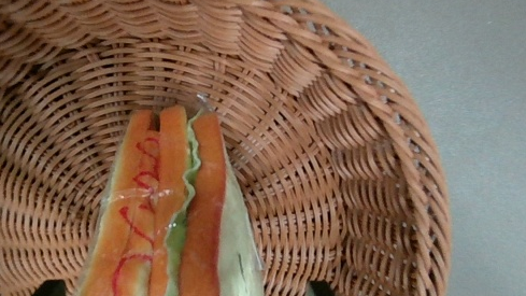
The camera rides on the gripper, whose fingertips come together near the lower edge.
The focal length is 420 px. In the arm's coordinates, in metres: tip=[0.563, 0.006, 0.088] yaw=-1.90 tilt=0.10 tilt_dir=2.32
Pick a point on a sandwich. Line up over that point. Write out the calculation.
Sandwich: pixel (170, 263)
Where the gripper would land: (190, 289)
Gap right in the picture ≈ -0.003 m
Gap up in the picture ≈ 0.024 m
Picture right, in the arm's axes = (cos(yaw), sin(yaw)) = (cos(-1.90), sin(-1.90)) = (-0.323, -0.946)
Picture up, in the arm's axes = (-sin(yaw), cos(yaw)) = (0.946, -0.323)
Move = gap right * picture right + gap up * picture up = -0.003 * (-0.323, -0.946) + 0.024 * (0.946, -0.323) = (0.024, -0.005) m
Goal = tip + move = (0.563, 0.006) + (0.024, -0.005) = (0.587, 0.001) m
Length of the move = sqrt(0.024^2 + (-0.005)^2) = 0.025 m
Lined up to begin with (within 0.02 m)? 0.025 >= 0.02, so no
